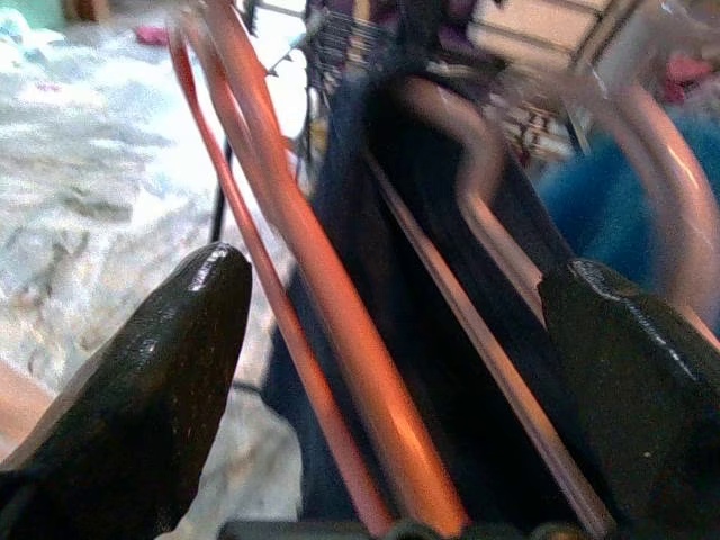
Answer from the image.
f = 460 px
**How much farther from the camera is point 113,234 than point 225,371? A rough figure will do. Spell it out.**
ninety-seven centimetres

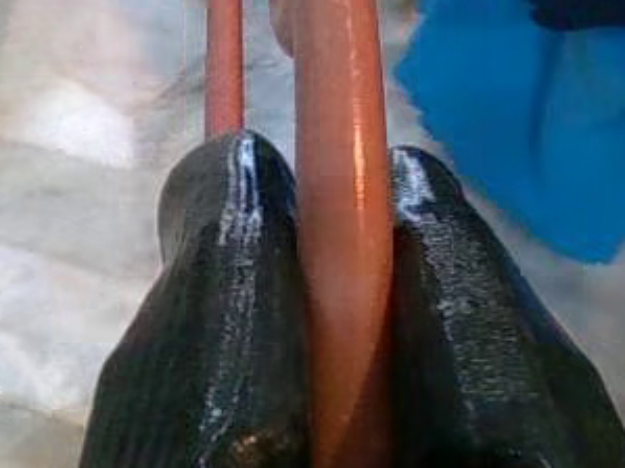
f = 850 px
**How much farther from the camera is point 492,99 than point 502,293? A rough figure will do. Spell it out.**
eighty-one centimetres

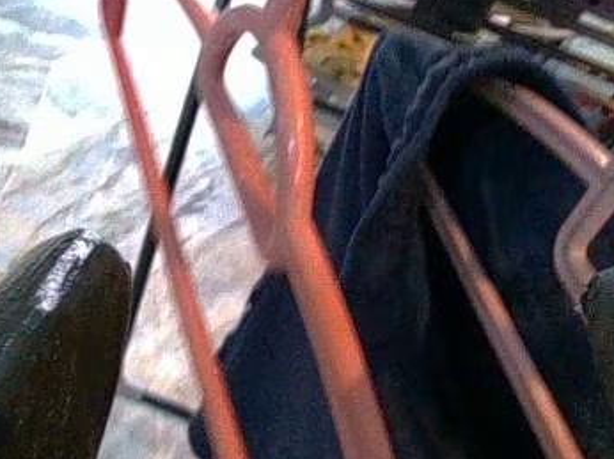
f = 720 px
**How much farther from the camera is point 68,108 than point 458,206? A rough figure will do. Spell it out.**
one hundred centimetres

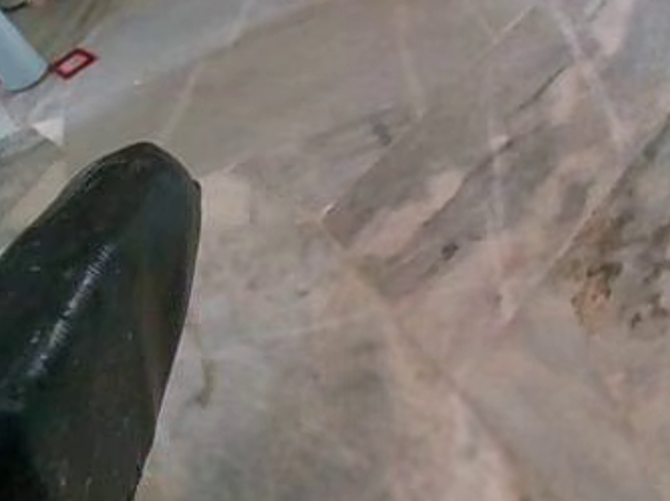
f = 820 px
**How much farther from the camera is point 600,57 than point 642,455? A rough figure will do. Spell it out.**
thirty-six centimetres

